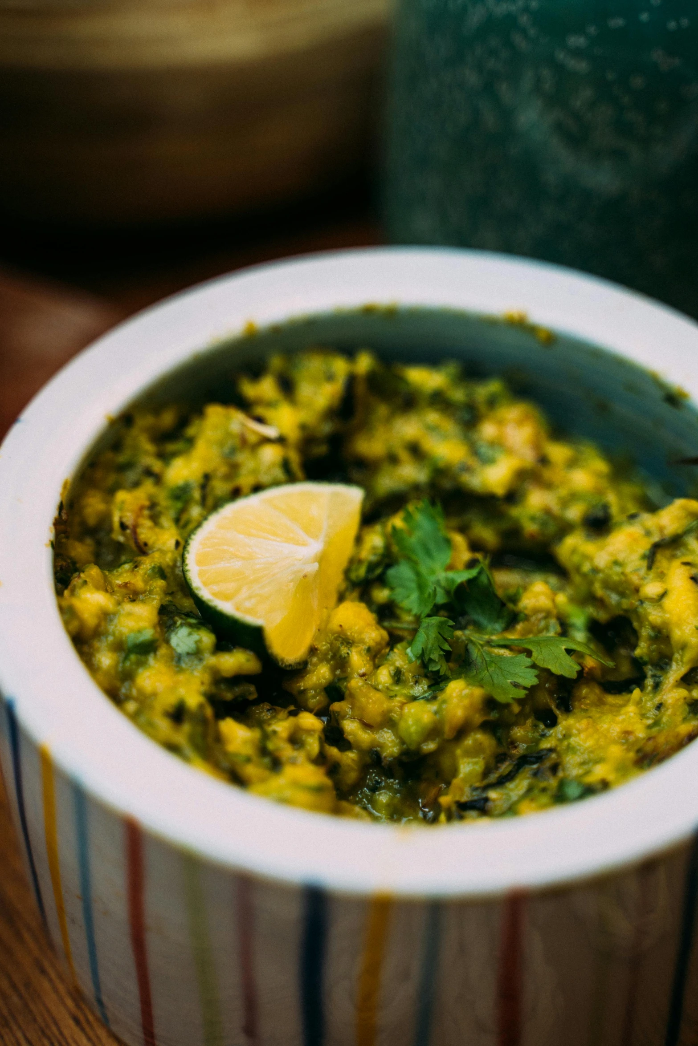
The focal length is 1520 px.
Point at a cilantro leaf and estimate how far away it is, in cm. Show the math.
Pixel: (552, 652)
Opposite edges: (489, 638), (612, 665)
Size in the image = sqrt((612 - 489)^2 + (665 - 638)^2) = 126 px
Real size: about 2.4 cm
Distance = focal length * real size / size in the image = 1520 * 2.4 / 126 = 29.0 cm
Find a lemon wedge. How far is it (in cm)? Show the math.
Pixel: (273, 564)
Opposite edges: (217, 631), (342, 484)
Size in the image = sqrt((342 - 217)^2 + (631 - 484)^2) = 193 px
Real size: about 3.8 cm
Distance = focal length * real size / size in the image = 1520 * 3.8 / 193 = 29.9 cm
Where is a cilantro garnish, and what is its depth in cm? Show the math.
Pixel: (471, 610)
Opposite edges: (393, 528), (534, 683)
Size in the image = sqrt((534 - 393)^2 + (683 - 528)^2) = 210 px
Real size: about 4.2 cm
Distance = focal length * real size / size in the image = 1520 * 4.2 / 210 = 30.4 cm
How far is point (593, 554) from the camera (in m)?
0.317
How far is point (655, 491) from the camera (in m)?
0.355
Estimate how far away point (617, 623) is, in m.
0.318
